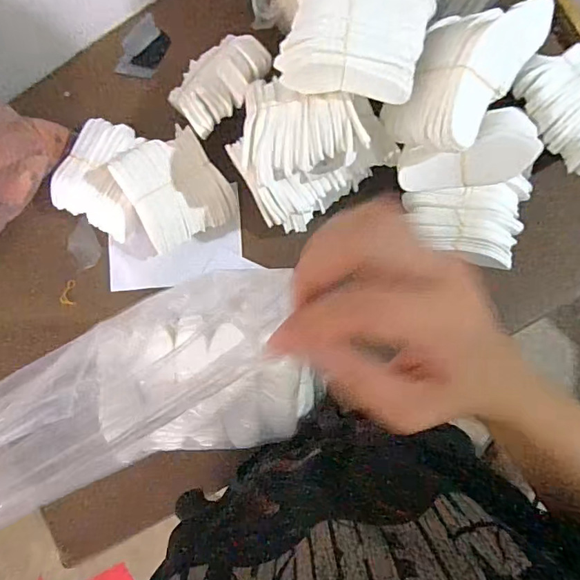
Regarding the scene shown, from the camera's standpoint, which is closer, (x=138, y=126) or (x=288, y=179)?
(x=288, y=179)

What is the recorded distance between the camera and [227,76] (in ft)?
2.11

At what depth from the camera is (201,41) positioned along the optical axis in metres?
0.81

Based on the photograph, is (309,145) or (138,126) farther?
(138,126)

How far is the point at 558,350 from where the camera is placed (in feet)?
4.54

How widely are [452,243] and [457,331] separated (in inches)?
17.27

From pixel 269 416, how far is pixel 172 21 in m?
0.65

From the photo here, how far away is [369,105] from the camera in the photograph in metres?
0.63

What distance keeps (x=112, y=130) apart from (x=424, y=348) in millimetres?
640

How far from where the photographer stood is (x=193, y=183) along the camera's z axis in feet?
2.20

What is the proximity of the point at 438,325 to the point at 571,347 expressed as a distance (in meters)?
1.37

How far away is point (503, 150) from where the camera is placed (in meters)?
0.54

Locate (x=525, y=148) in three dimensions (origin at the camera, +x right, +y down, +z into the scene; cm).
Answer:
(23.9, -14.1, 53.8)

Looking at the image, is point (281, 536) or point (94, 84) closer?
point (281, 536)

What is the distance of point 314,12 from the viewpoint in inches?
21.39

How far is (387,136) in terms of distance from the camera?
2.067 feet

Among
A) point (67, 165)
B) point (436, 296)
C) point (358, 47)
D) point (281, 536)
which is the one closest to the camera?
point (436, 296)

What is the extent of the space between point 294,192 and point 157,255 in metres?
0.23

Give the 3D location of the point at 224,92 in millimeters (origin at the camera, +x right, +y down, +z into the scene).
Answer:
(-93, -255, 649)

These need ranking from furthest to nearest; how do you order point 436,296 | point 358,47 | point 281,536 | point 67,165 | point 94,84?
point 94,84 → point 67,165 → point 358,47 → point 281,536 → point 436,296

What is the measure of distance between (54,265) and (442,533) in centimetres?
83.3

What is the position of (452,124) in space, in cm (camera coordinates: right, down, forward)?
(16.3, -16.6, 53.2)

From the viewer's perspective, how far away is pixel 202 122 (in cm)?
64.2
